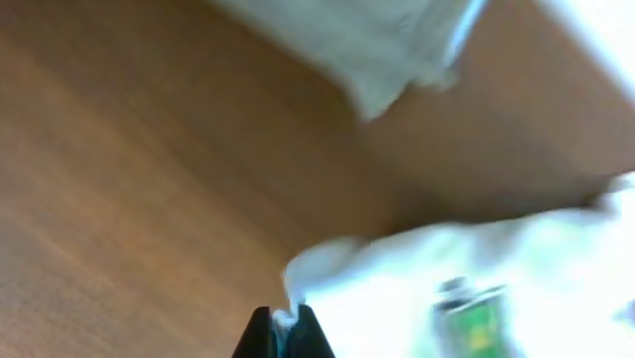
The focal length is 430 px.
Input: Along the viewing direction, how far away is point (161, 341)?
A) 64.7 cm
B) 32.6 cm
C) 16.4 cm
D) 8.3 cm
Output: B
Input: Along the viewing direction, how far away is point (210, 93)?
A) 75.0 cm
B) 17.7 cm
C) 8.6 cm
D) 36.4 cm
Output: D
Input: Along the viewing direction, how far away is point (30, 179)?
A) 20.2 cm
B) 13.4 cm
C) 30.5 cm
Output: C
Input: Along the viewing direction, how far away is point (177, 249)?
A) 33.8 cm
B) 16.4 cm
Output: A
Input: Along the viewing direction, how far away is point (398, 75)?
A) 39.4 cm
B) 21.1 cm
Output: A
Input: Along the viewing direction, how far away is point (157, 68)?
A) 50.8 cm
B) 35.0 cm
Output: B
